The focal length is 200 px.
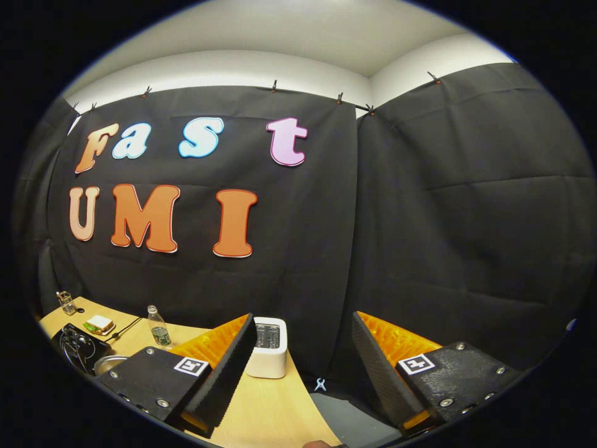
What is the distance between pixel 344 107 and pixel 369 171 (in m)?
0.449

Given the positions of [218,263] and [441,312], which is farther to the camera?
[218,263]

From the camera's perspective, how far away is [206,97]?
74.1 cm

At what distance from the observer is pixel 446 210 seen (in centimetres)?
50.0

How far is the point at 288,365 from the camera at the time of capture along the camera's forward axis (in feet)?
1.496

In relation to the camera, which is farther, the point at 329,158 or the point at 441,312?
the point at 329,158

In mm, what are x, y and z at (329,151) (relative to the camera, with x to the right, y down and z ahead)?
(140, -370, 838)

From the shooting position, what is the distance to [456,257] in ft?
1.449

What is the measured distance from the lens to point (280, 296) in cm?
77.3

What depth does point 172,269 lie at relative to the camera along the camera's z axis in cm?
66.8

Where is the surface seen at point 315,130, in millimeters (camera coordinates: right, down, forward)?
(77, -492, 837)

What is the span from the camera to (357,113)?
970 millimetres

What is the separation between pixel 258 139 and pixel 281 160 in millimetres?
149

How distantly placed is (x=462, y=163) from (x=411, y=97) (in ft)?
1.661

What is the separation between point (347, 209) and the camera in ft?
2.663

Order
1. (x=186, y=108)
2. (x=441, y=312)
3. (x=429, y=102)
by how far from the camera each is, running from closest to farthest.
1. (x=441, y=312)
2. (x=429, y=102)
3. (x=186, y=108)

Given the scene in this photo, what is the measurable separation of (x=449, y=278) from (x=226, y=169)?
34.80 inches

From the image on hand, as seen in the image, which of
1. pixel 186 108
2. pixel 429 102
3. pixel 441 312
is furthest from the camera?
pixel 186 108

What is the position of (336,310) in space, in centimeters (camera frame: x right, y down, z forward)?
(16.1, 42.3, 77.5)

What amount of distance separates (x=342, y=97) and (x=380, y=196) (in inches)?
28.88

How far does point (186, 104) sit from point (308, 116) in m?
0.636

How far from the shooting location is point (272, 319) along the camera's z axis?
0.534 m

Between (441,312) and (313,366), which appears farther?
(313,366)
